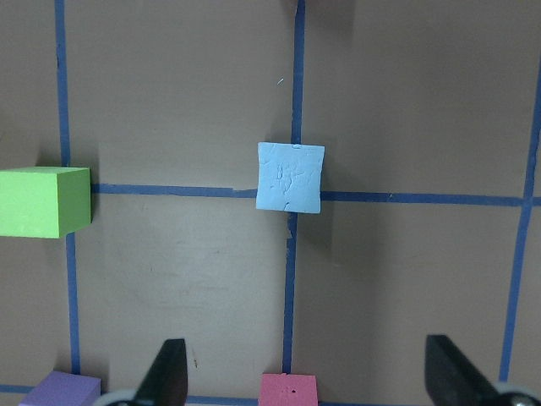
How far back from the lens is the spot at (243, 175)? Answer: 16.1 inches
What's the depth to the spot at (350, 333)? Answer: 17.0 inches
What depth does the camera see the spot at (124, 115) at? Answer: 15.9 inches
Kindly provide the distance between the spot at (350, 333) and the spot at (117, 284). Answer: 10.3 inches
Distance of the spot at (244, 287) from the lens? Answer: 16.8 inches
